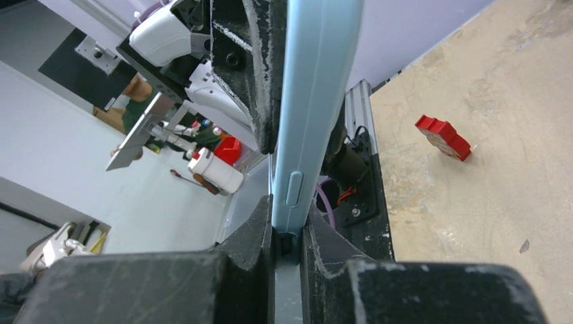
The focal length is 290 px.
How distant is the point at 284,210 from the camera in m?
0.096

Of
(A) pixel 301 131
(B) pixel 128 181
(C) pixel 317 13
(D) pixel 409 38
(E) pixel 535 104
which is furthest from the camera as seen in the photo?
(B) pixel 128 181

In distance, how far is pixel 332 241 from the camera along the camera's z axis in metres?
0.087

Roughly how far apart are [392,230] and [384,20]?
0.446 meters

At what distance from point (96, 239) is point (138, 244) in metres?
0.305

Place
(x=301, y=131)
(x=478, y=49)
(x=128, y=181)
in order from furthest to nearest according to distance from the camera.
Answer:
(x=128, y=181)
(x=478, y=49)
(x=301, y=131)

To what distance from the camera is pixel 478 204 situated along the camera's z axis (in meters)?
0.339

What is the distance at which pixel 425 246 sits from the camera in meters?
0.361

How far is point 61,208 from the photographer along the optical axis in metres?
2.207

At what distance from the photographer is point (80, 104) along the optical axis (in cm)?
265.6

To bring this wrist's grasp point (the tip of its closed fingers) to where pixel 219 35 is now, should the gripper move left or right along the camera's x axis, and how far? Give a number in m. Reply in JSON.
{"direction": "left", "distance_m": 0.032}

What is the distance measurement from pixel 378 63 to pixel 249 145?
649 millimetres

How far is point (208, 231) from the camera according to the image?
2.915 meters

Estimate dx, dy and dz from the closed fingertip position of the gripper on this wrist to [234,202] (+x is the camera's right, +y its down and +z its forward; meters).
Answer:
(-0.178, 0.090, 0.777)

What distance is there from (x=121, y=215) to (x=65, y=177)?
1.694 ft

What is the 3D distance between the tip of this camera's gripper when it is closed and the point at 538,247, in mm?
269

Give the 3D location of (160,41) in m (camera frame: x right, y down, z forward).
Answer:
(-0.171, -0.162, 0.379)

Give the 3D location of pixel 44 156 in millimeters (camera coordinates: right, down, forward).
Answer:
(-1935, -71, 2269)

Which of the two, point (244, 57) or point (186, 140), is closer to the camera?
point (244, 57)

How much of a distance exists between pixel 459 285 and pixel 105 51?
4.154ft

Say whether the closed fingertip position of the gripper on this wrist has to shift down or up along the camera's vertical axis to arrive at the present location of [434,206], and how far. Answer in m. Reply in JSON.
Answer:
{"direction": "down", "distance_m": 0.026}

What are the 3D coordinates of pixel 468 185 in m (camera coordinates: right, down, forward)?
(0.218, 0.025, 0.360)

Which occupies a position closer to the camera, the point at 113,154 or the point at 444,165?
the point at 444,165

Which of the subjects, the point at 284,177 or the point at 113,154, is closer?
the point at 284,177

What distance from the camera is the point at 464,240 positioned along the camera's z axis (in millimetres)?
328

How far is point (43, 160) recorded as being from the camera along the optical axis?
2.254 m

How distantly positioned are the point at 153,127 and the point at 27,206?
175.6 cm
